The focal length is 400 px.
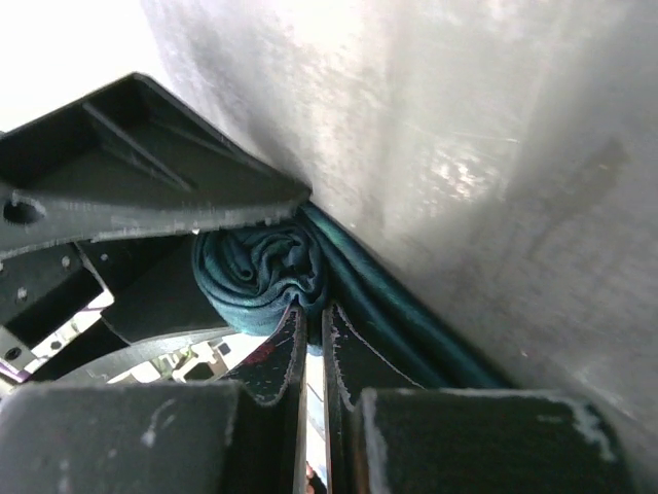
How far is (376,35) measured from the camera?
0.072 metres

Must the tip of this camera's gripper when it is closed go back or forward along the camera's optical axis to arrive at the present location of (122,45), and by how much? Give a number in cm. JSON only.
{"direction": "forward", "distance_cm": 9.5}

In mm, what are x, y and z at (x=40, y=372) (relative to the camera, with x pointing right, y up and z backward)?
(-114, -48, -158)

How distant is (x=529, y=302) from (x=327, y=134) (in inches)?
2.47

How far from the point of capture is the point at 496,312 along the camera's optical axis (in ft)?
0.285

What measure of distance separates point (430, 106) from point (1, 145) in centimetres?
12.0

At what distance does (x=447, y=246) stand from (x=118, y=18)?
0.230 m

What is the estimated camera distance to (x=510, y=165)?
0.211ft

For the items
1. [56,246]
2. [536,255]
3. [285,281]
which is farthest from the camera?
[56,246]

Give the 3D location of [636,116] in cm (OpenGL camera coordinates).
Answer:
(3.6, 1.6, -4.6)

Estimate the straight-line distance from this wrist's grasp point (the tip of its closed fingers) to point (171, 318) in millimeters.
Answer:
65

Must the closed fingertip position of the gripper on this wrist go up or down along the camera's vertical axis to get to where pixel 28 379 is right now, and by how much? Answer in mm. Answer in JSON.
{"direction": "down", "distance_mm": 31}

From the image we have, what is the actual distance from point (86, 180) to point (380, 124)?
0.304 feet

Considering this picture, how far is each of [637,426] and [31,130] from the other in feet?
0.549

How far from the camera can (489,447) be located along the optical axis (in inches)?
1.25

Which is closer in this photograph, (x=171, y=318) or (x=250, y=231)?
(x=250, y=231)

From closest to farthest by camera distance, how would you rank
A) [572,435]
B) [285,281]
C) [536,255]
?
1. [572,435]
2. [536,255]
3. [285,281]

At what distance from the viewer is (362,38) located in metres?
0.076

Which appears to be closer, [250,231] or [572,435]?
[572,435]

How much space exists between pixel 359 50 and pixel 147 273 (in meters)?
0.149

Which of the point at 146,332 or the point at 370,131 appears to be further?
the point at 146,332

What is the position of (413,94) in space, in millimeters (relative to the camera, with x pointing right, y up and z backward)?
(15, 28, -73)

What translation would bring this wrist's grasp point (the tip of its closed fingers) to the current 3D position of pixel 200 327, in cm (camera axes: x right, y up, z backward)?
(-4.8, -1.1, -1.2)

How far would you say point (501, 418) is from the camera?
0.033 metres

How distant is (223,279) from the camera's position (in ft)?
0.470

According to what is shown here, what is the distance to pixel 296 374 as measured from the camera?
0.081 m

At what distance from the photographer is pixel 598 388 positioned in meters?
0.074
